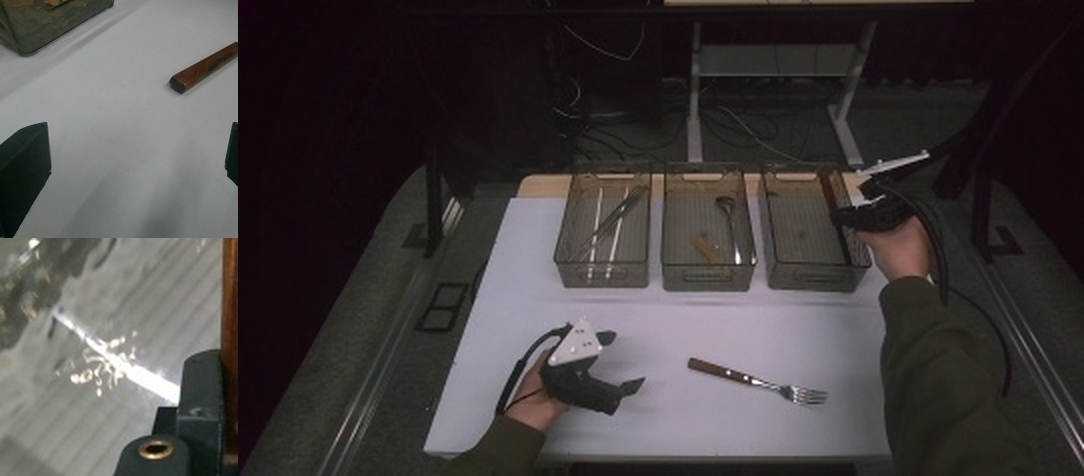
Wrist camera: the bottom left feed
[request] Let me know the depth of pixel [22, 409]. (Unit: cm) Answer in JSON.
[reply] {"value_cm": 22.1}
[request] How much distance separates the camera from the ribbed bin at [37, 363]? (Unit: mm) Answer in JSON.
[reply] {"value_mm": 211}
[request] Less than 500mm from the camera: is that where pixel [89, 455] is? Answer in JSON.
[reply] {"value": true}
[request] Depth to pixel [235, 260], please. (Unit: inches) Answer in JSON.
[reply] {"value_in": 3.0}
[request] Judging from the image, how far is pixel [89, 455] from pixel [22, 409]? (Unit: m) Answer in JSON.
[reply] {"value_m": 0.042}
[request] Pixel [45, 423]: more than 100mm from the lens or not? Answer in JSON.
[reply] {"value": true}
